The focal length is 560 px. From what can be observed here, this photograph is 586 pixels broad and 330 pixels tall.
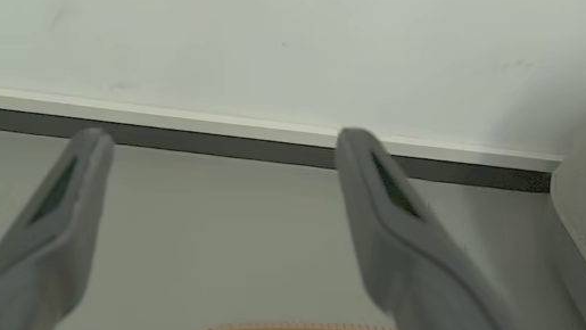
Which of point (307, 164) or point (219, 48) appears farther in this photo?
point (307, 164)

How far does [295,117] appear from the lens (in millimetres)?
753

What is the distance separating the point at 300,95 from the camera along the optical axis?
2.372 feet

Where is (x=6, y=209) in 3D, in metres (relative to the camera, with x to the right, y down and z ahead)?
(-0.331, 0.055, 0.619)

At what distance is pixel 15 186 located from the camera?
64.2 centimetres

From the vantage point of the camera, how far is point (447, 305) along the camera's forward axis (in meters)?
0.079

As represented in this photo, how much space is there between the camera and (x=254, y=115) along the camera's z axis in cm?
74.2

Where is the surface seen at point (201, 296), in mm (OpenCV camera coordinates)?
(-99, 138, 614)

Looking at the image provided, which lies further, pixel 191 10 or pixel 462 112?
pixel 462 112

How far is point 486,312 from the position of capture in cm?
7.7

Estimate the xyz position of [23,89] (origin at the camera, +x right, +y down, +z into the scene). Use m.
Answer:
(-0.345, -0.092, 0.666)

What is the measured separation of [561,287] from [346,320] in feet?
0.911

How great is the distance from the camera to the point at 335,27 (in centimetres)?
65.1

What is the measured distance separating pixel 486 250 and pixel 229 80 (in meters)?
0.378

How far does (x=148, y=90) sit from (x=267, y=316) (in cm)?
30.2

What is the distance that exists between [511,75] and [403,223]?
2.309 ft

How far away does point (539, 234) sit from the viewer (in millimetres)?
793

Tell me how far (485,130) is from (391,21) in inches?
9.29

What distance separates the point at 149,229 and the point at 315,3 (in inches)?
12.76

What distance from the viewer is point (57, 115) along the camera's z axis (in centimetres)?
69.8
